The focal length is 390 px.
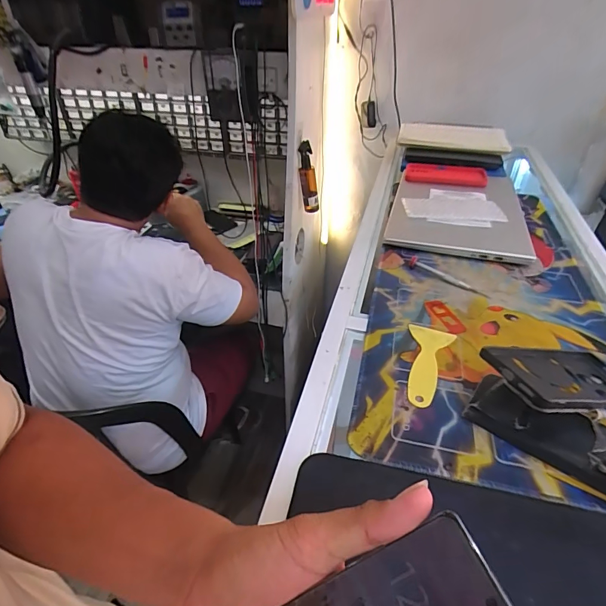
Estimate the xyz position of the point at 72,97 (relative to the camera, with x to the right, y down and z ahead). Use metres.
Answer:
(-0.638, -0.568, 1.086)

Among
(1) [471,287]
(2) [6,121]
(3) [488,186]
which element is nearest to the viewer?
(1) [471,287]

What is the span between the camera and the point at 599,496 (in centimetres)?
32.5

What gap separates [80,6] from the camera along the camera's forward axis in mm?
794

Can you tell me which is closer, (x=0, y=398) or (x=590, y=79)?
(x=0, y=398)

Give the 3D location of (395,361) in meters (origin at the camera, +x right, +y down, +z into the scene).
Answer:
(0.106, 0.067, 0.446)

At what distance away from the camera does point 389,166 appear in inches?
39.03

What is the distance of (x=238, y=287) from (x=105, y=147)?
38.7cm

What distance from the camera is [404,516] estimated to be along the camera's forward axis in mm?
187

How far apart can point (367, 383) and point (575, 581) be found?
0.223 m

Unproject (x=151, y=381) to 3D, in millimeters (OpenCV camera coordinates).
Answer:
(-337, 175, 874)

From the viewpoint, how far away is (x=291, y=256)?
1.024 metres

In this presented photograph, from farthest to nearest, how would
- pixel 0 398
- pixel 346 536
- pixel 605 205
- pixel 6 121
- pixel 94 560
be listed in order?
pixel 6 121, pixel 605 205, pixel 0 398, pixel 94 560, pixel 346 536

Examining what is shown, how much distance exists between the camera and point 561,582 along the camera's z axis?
0.272m

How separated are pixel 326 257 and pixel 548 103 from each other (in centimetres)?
81.9

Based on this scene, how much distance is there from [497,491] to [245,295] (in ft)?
2.498

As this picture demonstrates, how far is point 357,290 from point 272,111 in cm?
69.2

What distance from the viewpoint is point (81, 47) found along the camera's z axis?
33.00 inches

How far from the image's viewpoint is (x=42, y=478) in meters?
0.293

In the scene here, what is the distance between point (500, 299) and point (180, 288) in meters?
0.581

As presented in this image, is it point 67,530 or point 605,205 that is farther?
point 605,205

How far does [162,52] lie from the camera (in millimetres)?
788

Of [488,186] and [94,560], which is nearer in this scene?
[94,560]
